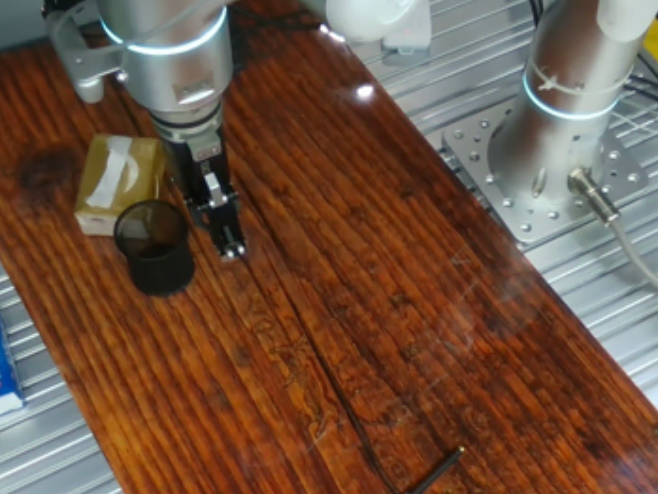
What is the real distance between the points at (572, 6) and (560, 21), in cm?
2.8
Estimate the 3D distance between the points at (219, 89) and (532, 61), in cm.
48.1
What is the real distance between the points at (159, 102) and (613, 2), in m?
0.489
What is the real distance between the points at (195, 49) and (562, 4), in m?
0.480
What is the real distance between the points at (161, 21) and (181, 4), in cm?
2.1
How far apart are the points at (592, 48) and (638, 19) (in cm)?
5.6
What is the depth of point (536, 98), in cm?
108.8
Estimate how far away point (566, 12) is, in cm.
97.1
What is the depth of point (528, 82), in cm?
109.2
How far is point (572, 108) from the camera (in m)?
1.063
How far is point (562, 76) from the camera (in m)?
1.028
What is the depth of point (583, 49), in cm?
98.4
